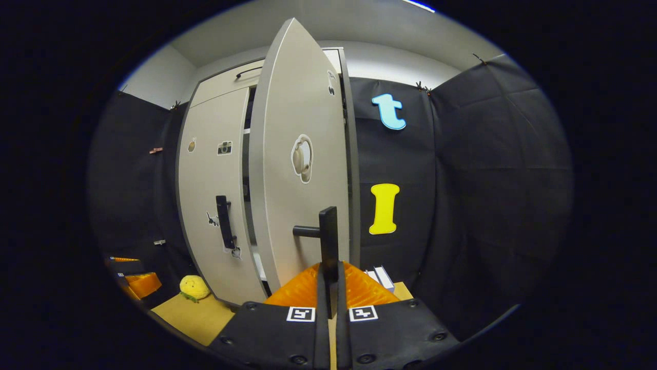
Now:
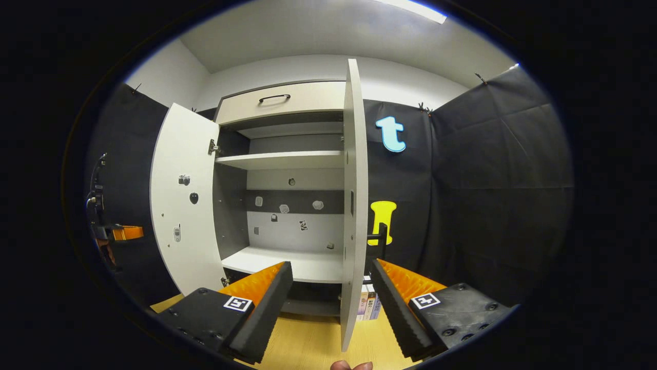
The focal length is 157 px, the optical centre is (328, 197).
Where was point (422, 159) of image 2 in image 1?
[424, 137]
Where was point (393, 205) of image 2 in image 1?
[396, 188]
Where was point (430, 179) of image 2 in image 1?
[434, 159]
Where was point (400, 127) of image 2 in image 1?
[398, 105]
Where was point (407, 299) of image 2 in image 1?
on the gripper
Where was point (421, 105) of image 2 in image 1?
[418, 83]
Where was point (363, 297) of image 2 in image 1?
hidden
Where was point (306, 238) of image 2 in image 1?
hidden
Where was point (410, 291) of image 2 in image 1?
on the gripper
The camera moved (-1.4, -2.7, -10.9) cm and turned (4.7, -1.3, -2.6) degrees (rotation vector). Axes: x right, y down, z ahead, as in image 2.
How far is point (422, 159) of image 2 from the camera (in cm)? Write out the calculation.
In image 1: (424, 137)
Lens distortion: too large to triangulate
Depth by eye: about 75.6 cm
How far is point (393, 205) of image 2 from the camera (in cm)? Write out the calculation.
In image 1: (396, 188)
Lens distortion: small
With the camera's turn undone = (396, 188) rotated by (-4.7, 1.3, 2.6) degrees = (400, 204)
Disparity in x = 400 - 393 = 7 px, too small to triangulate
Depth by eye: about 80.0 cm
